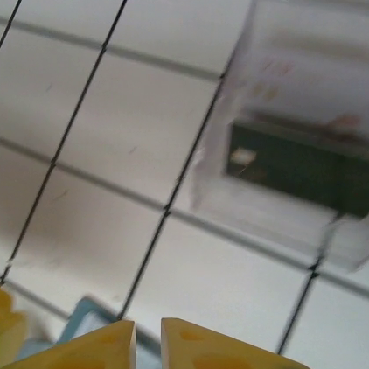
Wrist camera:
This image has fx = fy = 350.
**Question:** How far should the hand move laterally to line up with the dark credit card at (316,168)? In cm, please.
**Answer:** 9.0 centimeters right

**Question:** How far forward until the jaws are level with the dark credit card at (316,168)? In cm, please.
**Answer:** approx. 10.4 centimeters

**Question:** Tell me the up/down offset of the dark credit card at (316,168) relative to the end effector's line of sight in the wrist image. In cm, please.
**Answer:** 1.2 centimeters up

